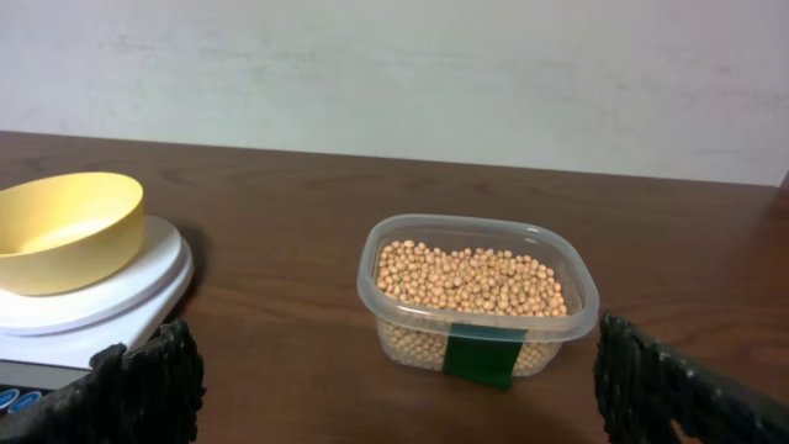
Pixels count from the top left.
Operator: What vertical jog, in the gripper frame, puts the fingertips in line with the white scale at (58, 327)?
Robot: It's 0.110 m down.
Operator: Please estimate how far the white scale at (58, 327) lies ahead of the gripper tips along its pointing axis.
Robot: The white scale is 0.144 m ahead.
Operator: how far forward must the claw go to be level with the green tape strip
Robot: The green tape strip: 0.134 m.
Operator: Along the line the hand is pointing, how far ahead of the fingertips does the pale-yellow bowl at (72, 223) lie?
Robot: Estimated 0.236 m.
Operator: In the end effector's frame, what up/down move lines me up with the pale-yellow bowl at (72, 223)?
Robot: You'd move 0.074 m down.
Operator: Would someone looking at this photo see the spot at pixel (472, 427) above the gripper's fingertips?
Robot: No.
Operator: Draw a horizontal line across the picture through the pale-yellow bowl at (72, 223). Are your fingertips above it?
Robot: No.
